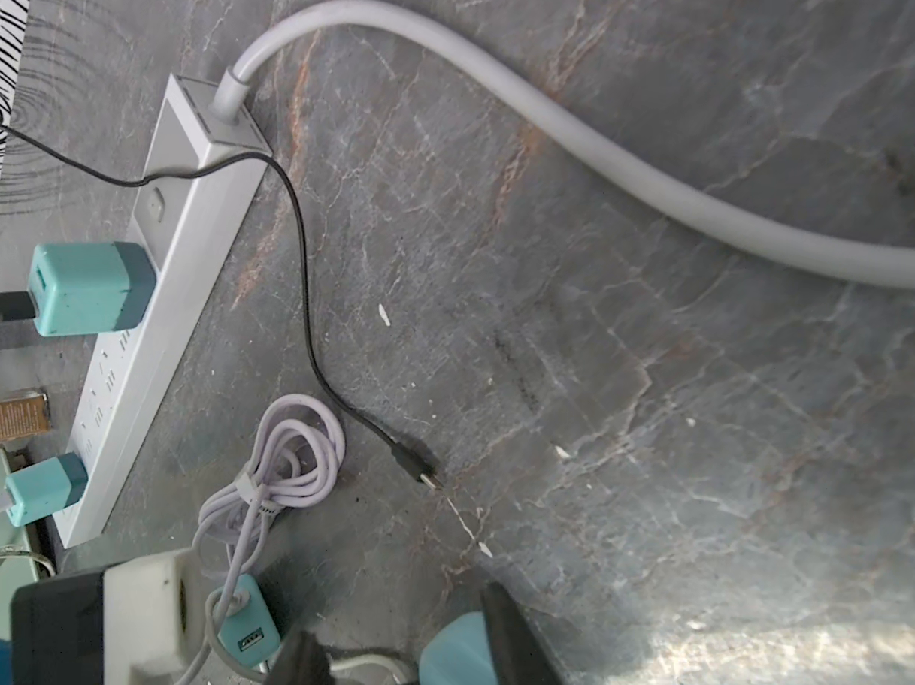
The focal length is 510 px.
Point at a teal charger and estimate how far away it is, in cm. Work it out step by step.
Position in the image: (89, 282)
Edges: (91, 243), (93, 333)
Size in pixels = √((93 − 91)² + (333 − 243)²) = 90 px
Real size ≈ 4.5 cm
Distance from the camera = focal length × real size ÷ size in pixels = 510 × 4.5 ÷ 90 = 25.5 cm
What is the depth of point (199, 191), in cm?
24.2
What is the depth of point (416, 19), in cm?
18.3
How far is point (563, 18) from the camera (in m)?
0.154
